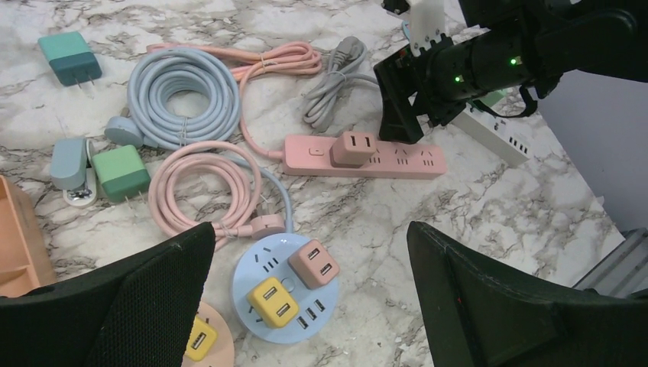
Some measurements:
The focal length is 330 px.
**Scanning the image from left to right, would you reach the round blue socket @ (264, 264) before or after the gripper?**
Before

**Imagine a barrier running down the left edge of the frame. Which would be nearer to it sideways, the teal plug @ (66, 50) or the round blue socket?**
The teal plug

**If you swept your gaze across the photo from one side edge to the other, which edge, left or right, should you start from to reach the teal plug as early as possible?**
Left

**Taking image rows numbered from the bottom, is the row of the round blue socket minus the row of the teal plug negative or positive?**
Negative

